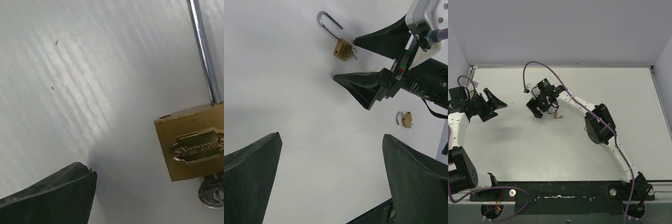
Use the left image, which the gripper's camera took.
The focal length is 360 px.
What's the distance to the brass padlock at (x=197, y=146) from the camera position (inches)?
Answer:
about 5.2 inches
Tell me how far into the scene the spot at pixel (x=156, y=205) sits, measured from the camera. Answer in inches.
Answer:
about 6.0 inches
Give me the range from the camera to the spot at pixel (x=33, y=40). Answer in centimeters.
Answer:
about 15.3 centimeters
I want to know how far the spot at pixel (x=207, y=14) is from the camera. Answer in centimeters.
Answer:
about 13.3 centimeters
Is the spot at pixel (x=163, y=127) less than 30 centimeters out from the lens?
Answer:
yes
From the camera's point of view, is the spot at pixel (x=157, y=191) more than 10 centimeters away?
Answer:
yes
